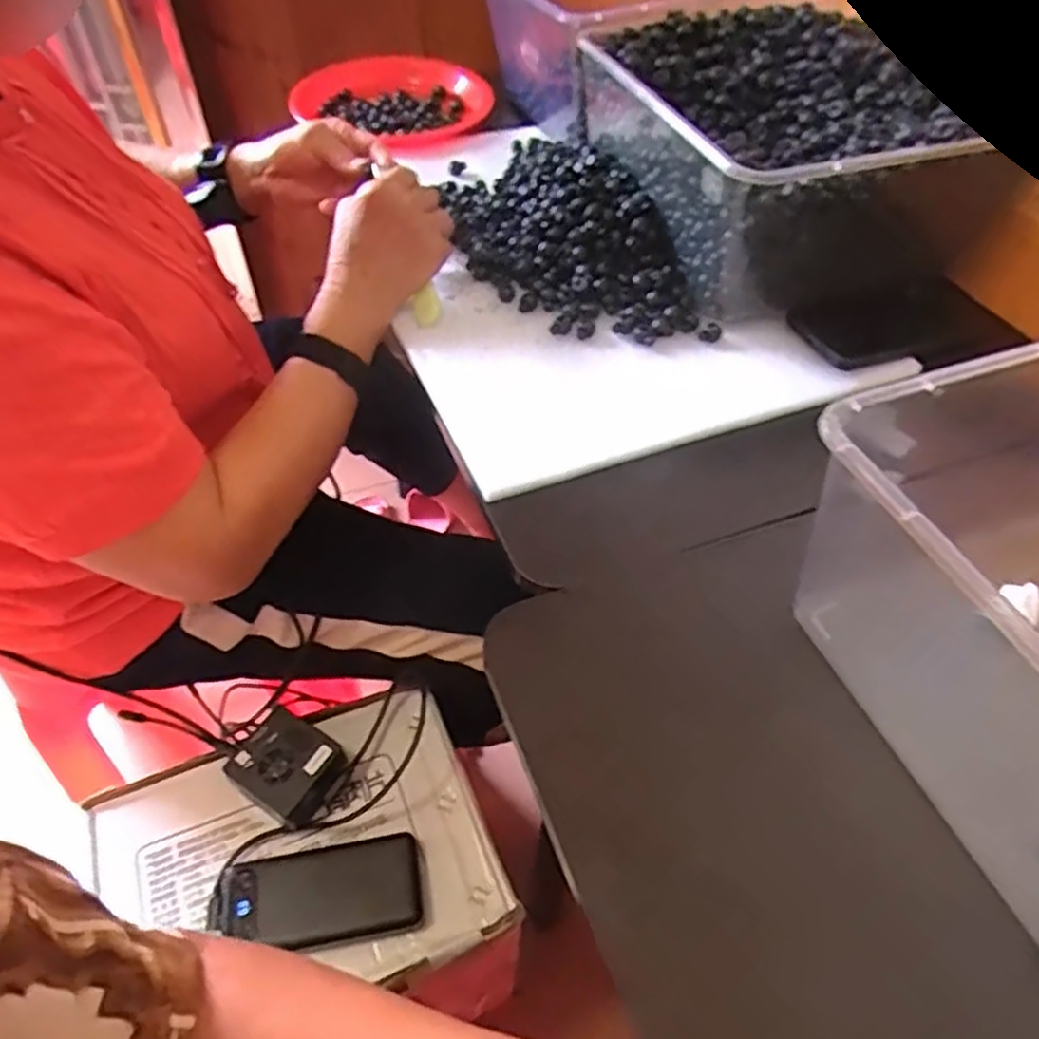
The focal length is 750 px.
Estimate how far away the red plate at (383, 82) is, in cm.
90.5
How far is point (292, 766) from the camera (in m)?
0.641
